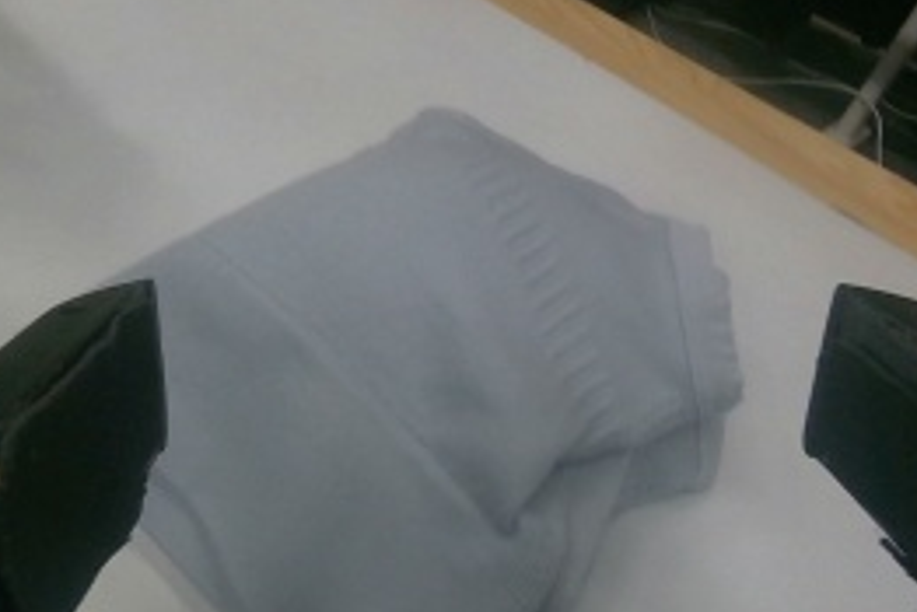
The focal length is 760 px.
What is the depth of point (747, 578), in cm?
22.1
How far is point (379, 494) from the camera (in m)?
0.182
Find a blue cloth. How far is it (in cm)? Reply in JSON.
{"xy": [449, 344], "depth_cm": 18.9}
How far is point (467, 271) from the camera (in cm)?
19.8
